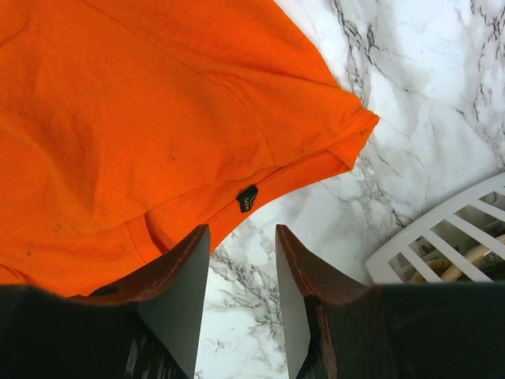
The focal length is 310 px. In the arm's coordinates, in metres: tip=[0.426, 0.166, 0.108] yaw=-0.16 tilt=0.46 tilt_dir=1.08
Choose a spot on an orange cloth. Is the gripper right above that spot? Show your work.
Orange cloth: pixel (146, 110)
Where the gripper would land: (228, 172)
Gap right in the image: about -0.050 m
Gap up in the image: about 0.045 m
Image right, in the arm's axes = (cos(yaw), sin(yaw)) = (cos(-0.16), sin(-0.16)) = (0.987, -0.159)
Image up, in the arm's axes = (-sin(yaw), cos(yaw)) = (0.159, 0.987)
Move = gap right * image right + gap up * image up = -0.050 * (0.987, -0.159) + 0.045 * (0.159, 0.987) = (-0.042, 0.052) m
Target = tip + move = (0.426, 0.166) + (-0.042, 0.052) = (0.384, 0.218) m
Distance to move = sqrt((-0.042)^2 + 0.052^2) = 0.067 m
Lined up (within 0.02 m)? 0.067 >= 0.02, so no
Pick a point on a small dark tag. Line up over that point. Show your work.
Small dark tag: pixel (246, 197)
Where the gripper would land: (228, 172)
Gap right in the image: about 0.012 m
Gap up in the image: about -0.020 m
Image right, in the arm's axes = (cos(yaw), sin(yaw)) = (cos(-0.16), sin(-0.16)) = (0.987, -0.159)
Image up, in the arm's axes = (-sin(yaw), cos(yaw)) = (0.159, 0.987)
Move = gap right * image right + gap up * image up = 0.012 * (0.987, -0.159) + (-0.020) * (0.159, 0.987) = (0.009, -0.022) m
Target = tip + move = (0.426, 0.166) + (0.009, -0.022) = (0.435, 0.144) m
Distance to move = sqrt(0.009^2 + (-0.022)^2) = 0.024 m
Lined up before moving (within 0.02 m)? 0.024 >= 0.02, so no
